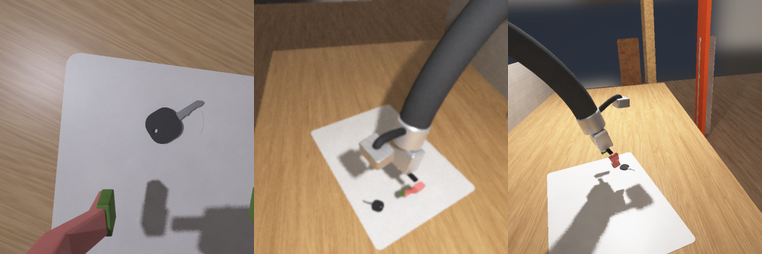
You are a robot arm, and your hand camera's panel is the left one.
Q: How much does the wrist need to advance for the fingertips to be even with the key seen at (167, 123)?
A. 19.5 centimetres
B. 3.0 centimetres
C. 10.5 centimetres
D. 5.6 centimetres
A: D
